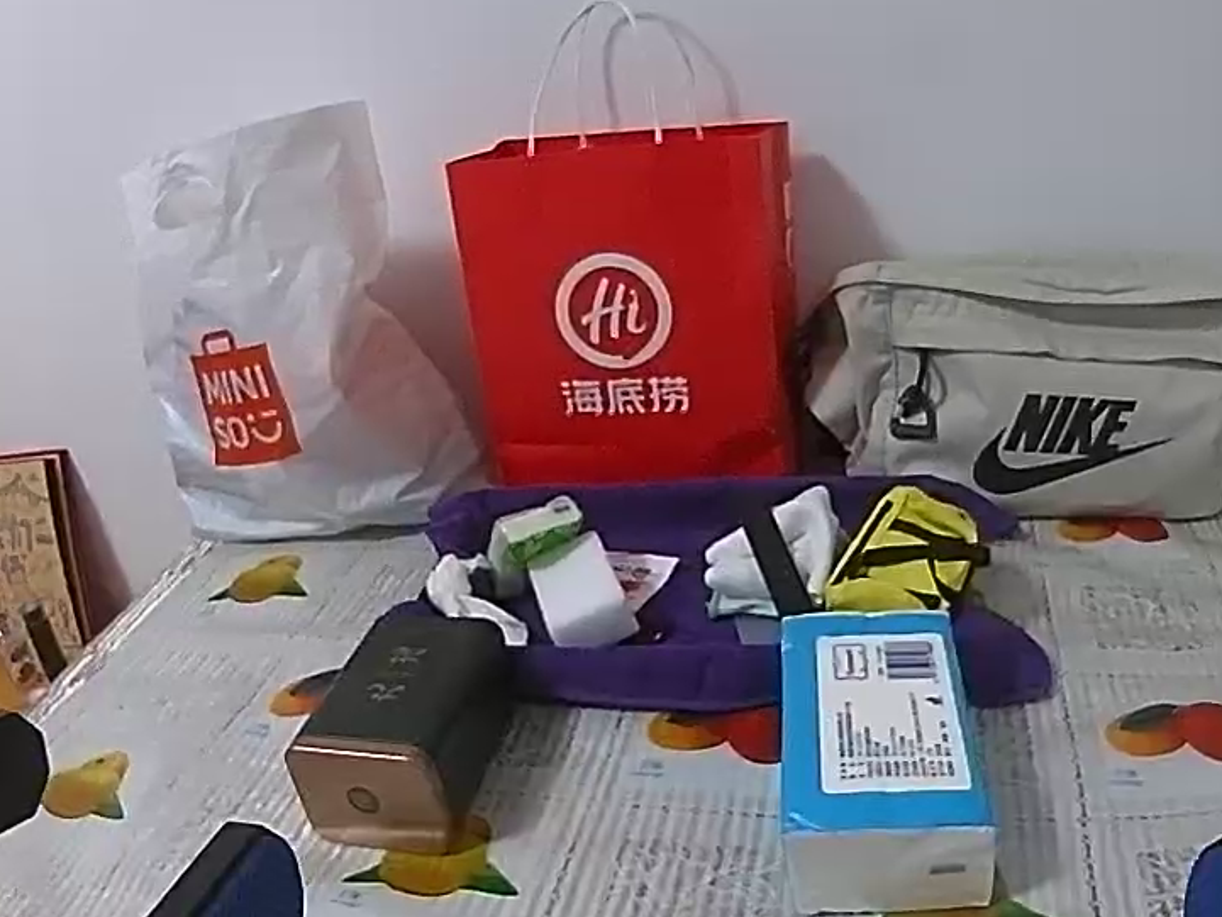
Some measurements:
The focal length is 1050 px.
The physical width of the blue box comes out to 8.8 centimeters.
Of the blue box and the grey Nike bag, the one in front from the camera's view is the blue box.
